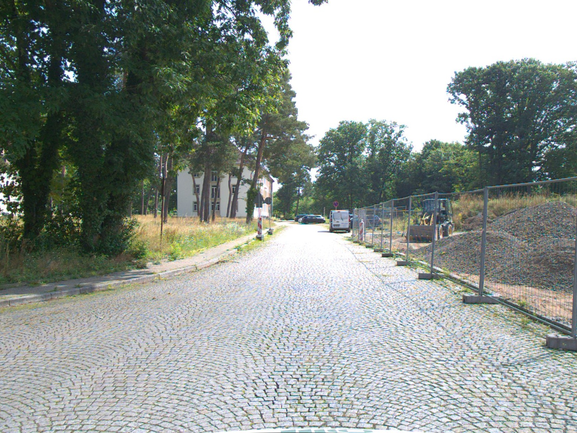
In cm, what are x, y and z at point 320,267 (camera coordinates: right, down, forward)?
(91, 136, 1643)

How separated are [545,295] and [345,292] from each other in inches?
203

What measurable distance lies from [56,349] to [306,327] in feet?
10.3

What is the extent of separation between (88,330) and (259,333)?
2.38m

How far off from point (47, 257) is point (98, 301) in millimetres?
4843

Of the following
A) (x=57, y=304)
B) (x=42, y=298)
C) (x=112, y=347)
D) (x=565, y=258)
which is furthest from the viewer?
(x=565, y=258)

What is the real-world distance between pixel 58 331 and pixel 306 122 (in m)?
62.3

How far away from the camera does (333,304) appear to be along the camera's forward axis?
9.77m

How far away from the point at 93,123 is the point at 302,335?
1086cm

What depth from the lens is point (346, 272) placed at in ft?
48.7

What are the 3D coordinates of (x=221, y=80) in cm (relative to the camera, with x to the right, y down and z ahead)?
(-206, -401, 1797)

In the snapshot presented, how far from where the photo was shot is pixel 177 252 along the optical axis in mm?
20425

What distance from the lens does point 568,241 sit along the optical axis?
1592 centimetres

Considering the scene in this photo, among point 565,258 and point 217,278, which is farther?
point 565,258

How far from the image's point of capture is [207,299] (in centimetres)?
1061

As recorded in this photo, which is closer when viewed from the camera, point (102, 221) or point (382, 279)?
point (382, 279)

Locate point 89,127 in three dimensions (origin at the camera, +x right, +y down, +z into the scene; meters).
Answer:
(-5.43, -2.32, 15.95)

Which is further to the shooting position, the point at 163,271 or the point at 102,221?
the point at 102,221

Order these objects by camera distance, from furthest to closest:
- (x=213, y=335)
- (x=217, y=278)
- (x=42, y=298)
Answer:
(x=217, y=278) → (x=42, y=298) → (x=213, y=335)

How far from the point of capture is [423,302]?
10.0m

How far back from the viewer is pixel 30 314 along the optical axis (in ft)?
30.8

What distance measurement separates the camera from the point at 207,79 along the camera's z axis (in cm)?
1641

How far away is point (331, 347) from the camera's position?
675cm
